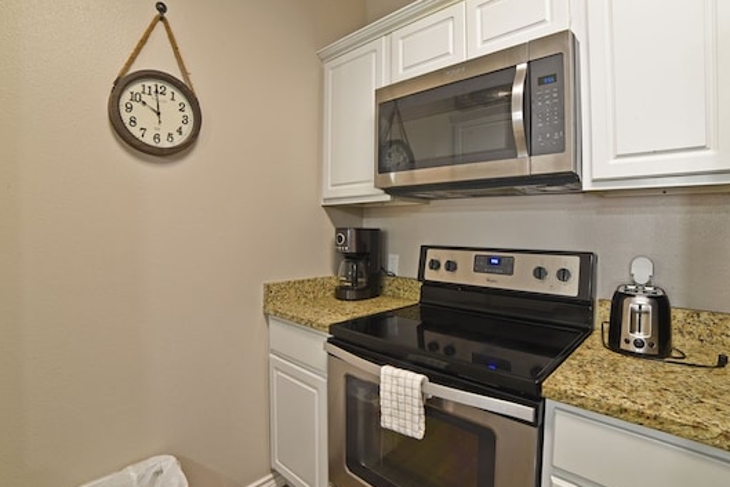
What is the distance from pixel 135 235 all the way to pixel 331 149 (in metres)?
0.96

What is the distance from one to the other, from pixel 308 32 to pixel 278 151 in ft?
2.27

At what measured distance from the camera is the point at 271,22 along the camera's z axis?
177 cm

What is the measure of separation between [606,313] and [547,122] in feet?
2.45

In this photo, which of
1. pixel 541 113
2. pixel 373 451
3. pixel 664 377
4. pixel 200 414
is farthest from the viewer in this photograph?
pixel 200 414

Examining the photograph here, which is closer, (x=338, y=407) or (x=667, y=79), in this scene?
(x=667, y=79)

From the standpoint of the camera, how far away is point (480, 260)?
1.62 m

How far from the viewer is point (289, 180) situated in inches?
74.1

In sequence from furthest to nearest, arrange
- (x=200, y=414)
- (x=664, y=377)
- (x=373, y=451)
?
(x=200, y=414)
(x=373, y=451)
(x=664, y=377)

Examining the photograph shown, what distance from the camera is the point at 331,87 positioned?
1893mm

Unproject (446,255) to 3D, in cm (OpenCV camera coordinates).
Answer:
(40, 6, 174)

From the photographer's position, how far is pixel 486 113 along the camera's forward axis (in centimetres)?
126

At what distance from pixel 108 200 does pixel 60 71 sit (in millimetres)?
450

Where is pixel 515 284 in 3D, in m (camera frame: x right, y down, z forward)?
(0.63, 0.17, 1.50)

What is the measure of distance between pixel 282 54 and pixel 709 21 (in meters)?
1.66

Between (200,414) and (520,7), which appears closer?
(520,7)

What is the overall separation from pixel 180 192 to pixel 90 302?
51cm

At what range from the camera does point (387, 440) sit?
1307 mm

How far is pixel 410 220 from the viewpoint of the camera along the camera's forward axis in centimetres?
198

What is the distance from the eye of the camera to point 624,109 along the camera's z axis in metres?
1.03

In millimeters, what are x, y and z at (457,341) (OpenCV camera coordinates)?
(322, 334, 1254)

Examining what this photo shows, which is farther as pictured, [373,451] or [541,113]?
[373,451]

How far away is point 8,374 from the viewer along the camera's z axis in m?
1.22
